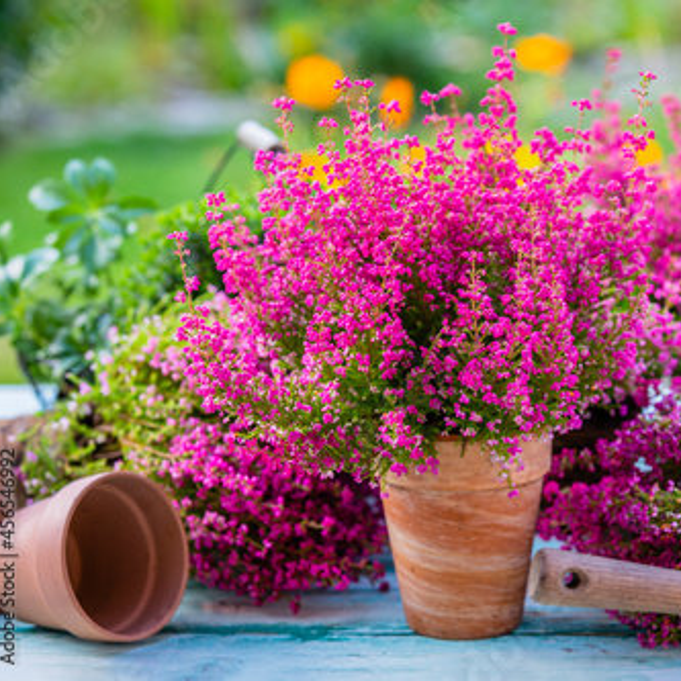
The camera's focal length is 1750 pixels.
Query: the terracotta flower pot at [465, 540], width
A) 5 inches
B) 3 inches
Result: A
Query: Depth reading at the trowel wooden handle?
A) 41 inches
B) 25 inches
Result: A
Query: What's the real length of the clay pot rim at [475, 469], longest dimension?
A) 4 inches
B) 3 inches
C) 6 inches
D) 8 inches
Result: A
